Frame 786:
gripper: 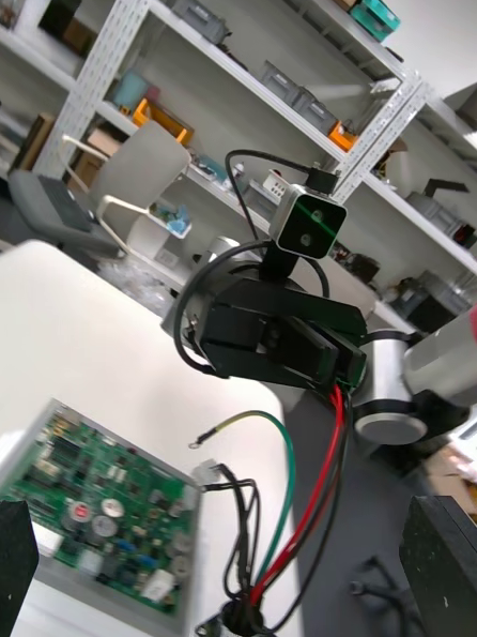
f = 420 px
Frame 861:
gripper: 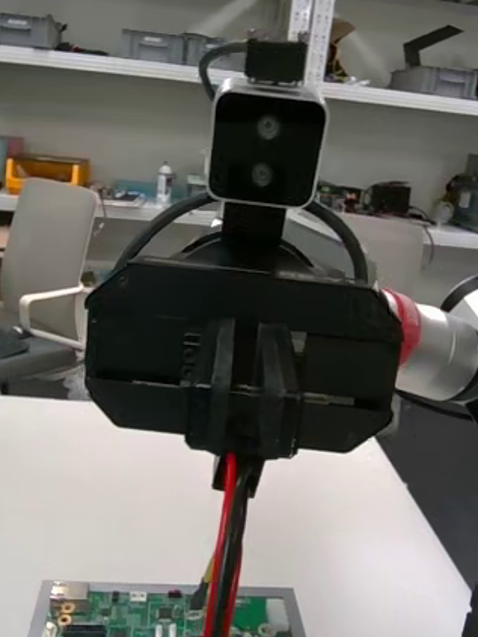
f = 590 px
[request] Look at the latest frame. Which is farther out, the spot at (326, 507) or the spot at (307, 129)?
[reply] the spot at (326, 507)
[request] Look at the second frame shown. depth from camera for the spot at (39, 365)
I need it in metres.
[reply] 1.85m
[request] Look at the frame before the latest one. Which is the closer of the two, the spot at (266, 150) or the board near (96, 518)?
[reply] the board near (96, 518)
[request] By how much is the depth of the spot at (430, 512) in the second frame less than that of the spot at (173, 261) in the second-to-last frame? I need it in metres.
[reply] 0.62m
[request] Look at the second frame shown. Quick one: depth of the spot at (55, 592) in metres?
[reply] 0.40m
